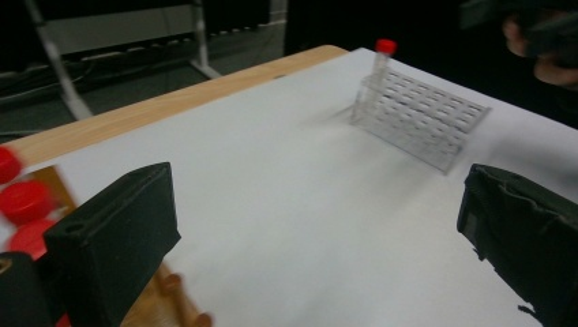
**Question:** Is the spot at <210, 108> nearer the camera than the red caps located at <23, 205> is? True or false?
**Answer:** False

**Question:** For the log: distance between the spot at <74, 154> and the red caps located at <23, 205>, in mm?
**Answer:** 257

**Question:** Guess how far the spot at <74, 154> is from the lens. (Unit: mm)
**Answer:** 350

